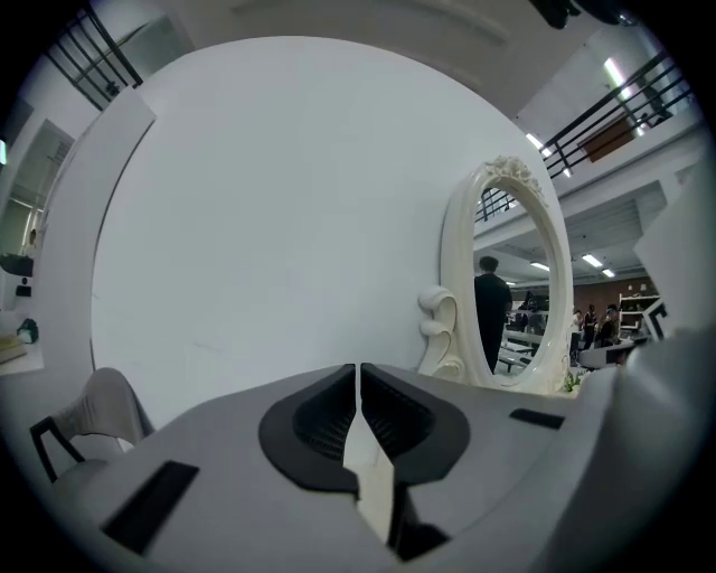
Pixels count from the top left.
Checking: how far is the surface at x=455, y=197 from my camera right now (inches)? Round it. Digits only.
13
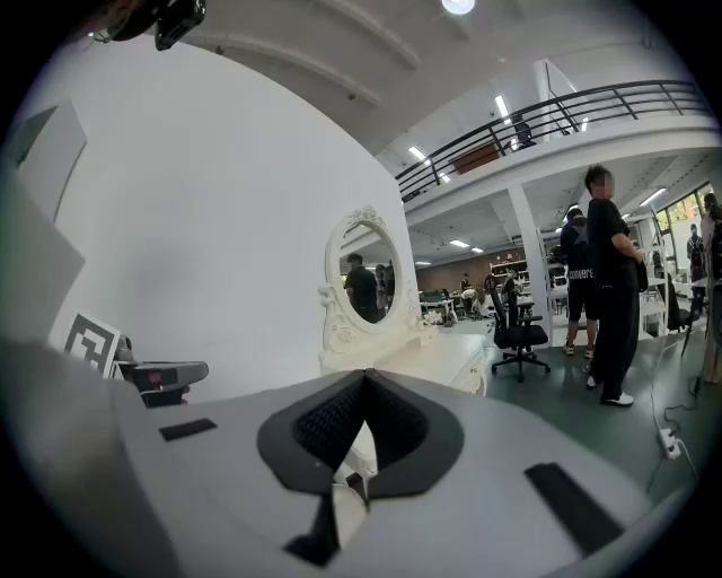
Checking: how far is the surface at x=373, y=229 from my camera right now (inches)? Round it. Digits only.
39
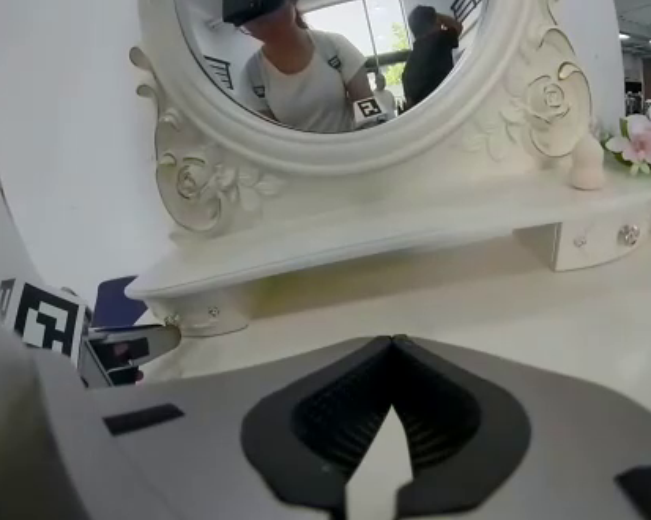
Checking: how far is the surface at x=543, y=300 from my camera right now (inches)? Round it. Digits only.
7
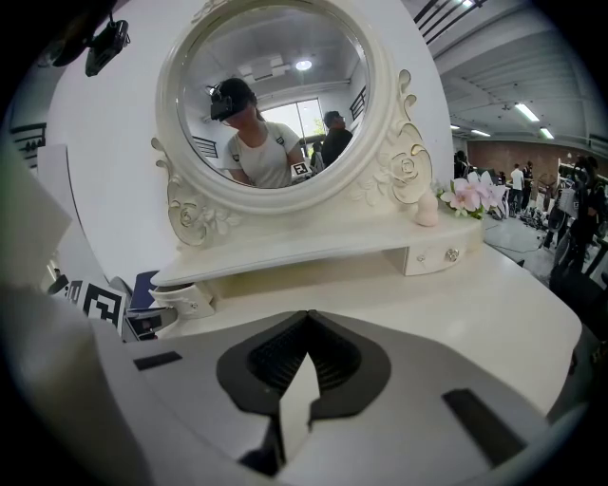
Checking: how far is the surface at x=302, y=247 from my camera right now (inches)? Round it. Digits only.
9
